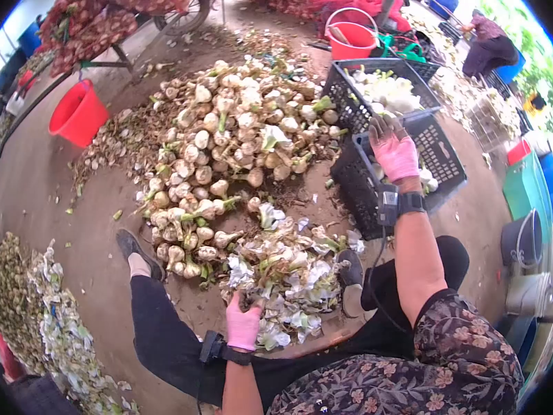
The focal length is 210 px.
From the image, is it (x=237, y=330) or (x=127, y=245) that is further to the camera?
(x=127, y=245)

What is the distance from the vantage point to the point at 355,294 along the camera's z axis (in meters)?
0.581

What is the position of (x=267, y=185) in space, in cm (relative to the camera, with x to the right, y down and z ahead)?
(-3.0, -7.3, 70.9)

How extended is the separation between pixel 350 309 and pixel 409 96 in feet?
2.763

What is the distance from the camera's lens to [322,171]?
74.7 cm

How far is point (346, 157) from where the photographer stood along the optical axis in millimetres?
635

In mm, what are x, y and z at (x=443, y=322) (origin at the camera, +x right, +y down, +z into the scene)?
(203, 140, 167)

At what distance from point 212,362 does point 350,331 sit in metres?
0.347

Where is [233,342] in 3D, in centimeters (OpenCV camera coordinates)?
(-7.4, 24.0, 31.6)

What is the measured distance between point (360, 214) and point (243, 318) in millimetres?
515

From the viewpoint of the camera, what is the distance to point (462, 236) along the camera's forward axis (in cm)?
73.8

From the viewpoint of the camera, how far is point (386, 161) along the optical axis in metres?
0.360

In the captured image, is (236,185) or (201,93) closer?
(201,93)

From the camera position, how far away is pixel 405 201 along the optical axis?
315 mm

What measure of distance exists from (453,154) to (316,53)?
84.5cm

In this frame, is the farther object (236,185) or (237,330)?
(236,185)

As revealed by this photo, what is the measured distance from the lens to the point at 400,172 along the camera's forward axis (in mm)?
332

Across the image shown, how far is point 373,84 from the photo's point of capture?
0.695 meters

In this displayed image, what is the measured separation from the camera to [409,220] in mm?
306

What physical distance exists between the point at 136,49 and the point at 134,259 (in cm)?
137.7

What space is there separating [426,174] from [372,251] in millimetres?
385
